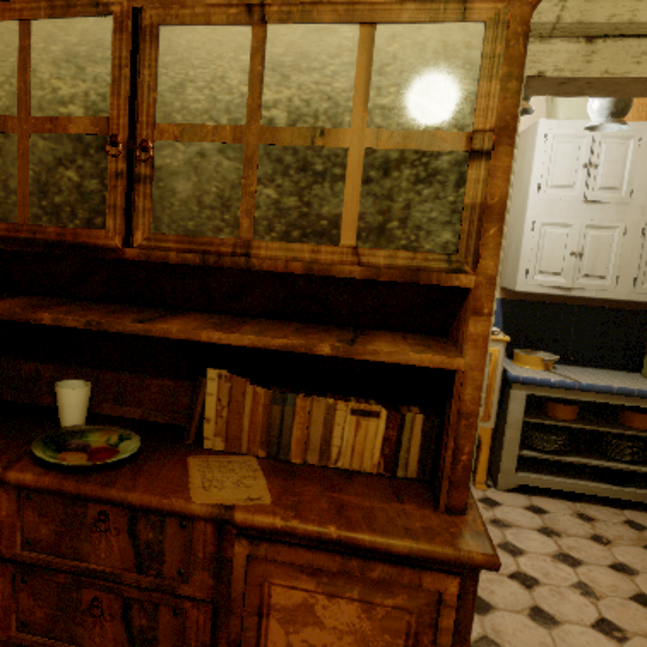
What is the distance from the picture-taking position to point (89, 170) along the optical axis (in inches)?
51.8

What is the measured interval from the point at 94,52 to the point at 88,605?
1.42 meters

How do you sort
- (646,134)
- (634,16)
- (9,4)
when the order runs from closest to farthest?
(9,4)
(634,16)
(646,134)

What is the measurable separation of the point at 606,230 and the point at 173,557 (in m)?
3.48

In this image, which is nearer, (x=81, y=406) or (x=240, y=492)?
(x=240, y=492)

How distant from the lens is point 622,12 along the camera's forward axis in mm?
1595

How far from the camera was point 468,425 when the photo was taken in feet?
4.59

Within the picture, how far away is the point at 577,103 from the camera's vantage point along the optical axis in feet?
12.4

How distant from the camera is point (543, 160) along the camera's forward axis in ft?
12.4

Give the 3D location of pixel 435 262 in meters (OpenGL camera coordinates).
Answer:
(0.25, 0.15, -1.34)

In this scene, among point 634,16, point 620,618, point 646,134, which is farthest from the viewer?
point 646,134

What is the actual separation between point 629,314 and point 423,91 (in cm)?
364

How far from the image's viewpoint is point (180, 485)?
139cm

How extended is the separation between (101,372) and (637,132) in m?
3.56

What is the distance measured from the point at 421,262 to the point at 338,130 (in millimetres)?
373

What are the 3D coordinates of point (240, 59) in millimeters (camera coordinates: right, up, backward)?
(-208, 648, -1309)

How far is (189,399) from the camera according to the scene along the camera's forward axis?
5.94 feet

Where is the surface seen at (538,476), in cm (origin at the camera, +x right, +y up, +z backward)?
(140, -102, -394)

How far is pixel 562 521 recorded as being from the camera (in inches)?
143

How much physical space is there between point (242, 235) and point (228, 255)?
0.21ft

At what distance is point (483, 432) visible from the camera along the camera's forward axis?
12.8 feet

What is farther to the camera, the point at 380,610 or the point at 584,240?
the point at 584,240

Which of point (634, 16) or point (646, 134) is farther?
point (646, 134)
